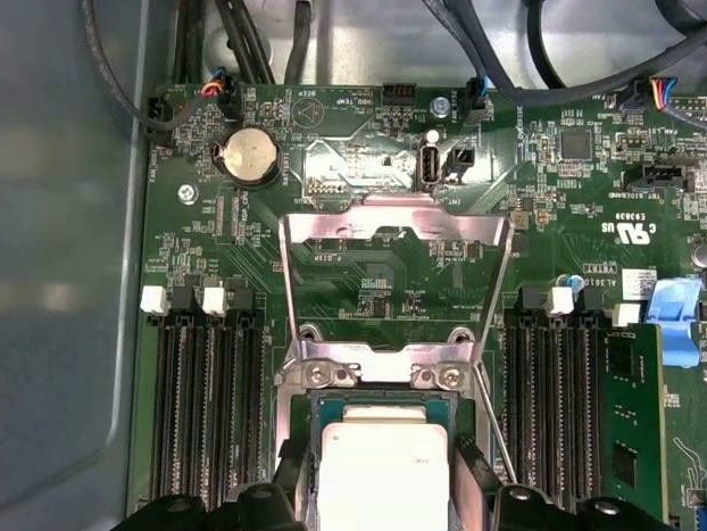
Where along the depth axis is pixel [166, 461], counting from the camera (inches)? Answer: The depth is 6.2 in.
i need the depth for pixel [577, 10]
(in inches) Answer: Roughly 7.5 in.
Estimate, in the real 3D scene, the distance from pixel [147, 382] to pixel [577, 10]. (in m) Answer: Somewhere around 0.229 m.
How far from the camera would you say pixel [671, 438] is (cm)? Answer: Somewhere near 15.9 cm.
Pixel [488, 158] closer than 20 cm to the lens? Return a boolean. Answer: true
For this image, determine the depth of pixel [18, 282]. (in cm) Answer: Roughly 10.9 cm.
